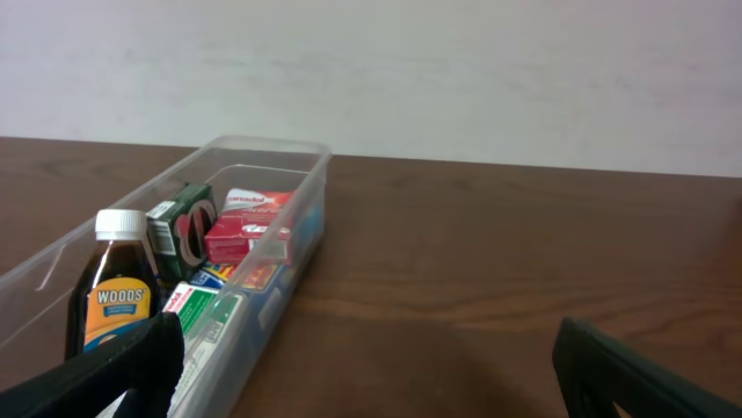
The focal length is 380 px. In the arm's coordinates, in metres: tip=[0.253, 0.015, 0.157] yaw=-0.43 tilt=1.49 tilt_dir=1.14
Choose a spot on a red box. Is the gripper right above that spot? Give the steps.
Red box: pixel (251, 209)
Going straight down, the gripper lands: below the picture
Offset right in the picture ≈ -0.109 m
Offset up in the picture ≈ 0.231 m
Picture right, in the arm's axes = (cos(yaw), sin(yaw)) = (cos(-0.43), sin(-0.43)) = (0.909, -0.417)
Picture up, in the arm's axes = (-sin(yaw), cos(yaw)) = (0.417, 0.909)
Move = offset right · picture right + offset up · picture up = -0.109 · (0.909, -0.417) + 0.231 · (0.417, 0.909) = (-0.003, 0.255) m
Goal = tip + move = (0.253, 0.015) + (-0.003, 0.255) = (0.250, 0.270) m
Distance to move = √((-0.003)² + 0.255²) = 0.255 m
Lined up (within 0.02 m)? 0.255 ≥ 0.02, so no
